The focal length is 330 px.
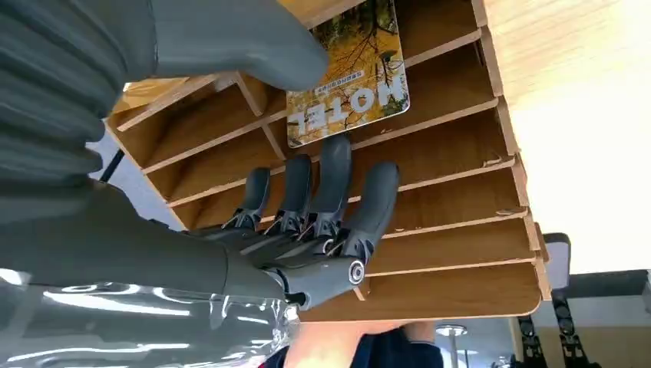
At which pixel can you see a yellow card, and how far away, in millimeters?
(350, 72), 136 millimeters

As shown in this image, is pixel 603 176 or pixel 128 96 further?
pixel 603 176

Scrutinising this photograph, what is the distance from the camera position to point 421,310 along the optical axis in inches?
7.79

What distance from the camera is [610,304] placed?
2529 mm

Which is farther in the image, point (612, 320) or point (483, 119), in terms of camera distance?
point (612, 320)

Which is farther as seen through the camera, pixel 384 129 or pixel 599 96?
pixel 599 96

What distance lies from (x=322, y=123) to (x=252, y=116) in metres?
0.05

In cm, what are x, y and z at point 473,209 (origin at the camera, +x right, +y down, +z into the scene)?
(7.0, 1.1, 15.7)

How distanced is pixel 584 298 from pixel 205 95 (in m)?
3.36

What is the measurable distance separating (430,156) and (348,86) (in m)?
0.05

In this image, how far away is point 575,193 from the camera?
1.030 ft

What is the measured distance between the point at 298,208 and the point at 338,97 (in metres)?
0.06

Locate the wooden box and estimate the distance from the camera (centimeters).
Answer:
(460, 192), 16.7 centimeters

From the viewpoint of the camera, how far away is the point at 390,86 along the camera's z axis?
124 mm

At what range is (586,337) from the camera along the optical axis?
2483mm

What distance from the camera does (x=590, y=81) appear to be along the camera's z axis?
209 mm

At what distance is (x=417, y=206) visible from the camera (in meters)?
0.18

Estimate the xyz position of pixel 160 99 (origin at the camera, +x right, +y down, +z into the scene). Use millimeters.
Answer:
(-88, -46, 175)

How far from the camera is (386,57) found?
128mm
